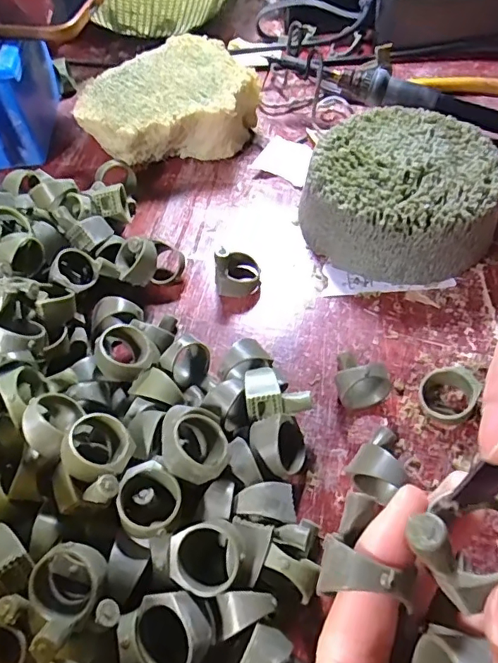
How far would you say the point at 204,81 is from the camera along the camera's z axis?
32.3 cm

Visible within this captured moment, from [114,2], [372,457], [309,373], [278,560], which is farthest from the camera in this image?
[114,2]

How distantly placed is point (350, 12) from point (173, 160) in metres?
0.21

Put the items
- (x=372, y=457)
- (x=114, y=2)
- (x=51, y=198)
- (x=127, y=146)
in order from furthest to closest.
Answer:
(x=114, y=2) > (x=127, y=146) > (x=51, y=198) > (x=372, y=457)

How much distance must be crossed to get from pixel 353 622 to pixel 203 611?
7.4 centimetres

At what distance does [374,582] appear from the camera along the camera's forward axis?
0.391ft

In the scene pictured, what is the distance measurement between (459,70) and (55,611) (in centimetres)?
45.0

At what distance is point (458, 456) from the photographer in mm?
223

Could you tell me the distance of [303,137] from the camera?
0.35 m

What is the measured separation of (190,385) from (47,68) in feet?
0.97

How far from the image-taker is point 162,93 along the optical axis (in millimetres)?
322

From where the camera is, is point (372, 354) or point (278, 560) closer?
point (278, 560)

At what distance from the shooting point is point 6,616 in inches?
6.78

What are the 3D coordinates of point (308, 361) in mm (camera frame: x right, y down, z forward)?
(30, 15, 256)

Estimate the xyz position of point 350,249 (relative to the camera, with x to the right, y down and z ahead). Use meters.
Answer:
(0.055, -0.045, 0.271)

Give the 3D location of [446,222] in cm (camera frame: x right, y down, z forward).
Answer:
(9.8, -5.4, 24.9)

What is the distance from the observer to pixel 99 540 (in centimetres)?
19.0

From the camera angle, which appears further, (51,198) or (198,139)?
(198,139)

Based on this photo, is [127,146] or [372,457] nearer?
[372,457]

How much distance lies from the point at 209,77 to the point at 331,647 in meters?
0.32

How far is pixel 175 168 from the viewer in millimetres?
347

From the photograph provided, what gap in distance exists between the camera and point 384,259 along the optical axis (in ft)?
0.88

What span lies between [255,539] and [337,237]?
161mm
